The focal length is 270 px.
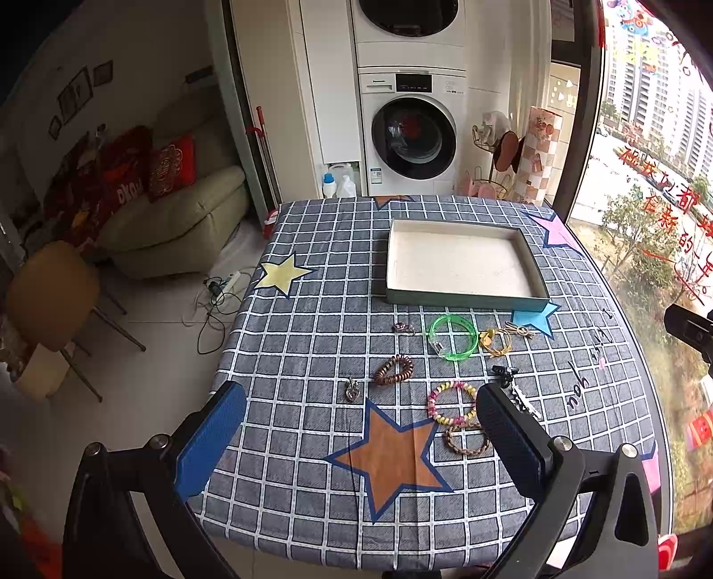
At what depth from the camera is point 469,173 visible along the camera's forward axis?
4.913ft

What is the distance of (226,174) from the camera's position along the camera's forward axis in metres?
1.18

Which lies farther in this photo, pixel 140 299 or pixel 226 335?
pixel 140 299

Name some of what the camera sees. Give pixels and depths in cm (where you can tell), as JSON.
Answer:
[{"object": "empty grey tray", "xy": [463, 301], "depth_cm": 42.7}, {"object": "brown bead bracelet", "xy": [393, 370]}, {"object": "heart pendant", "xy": [352, 391], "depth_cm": 36.4}, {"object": "washer", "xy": [412, 134], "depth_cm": 127.1}, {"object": "table", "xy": [312, 312], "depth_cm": 46.3}, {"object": "yellow cord bracelet", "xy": [496, 343]}]

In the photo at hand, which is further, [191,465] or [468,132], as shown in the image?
[468,132]

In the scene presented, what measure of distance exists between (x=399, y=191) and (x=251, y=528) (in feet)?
5.85

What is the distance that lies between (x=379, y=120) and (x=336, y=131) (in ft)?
0.90

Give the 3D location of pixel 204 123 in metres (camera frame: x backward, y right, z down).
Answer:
(-1.215, -0.947, -1.109)

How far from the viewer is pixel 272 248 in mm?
587

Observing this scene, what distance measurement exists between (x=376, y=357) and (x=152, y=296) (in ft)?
5.33

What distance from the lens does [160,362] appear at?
1.06 m

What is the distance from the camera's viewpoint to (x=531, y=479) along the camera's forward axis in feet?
0.20

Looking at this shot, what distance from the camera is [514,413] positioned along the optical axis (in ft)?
0.27

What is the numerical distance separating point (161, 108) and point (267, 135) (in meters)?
1.03

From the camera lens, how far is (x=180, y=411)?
91.1 centimetres

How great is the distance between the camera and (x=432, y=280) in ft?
1.59

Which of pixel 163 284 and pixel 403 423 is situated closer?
pixel 403 423

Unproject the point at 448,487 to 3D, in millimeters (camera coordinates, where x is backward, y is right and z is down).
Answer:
(-269, 109, 224)
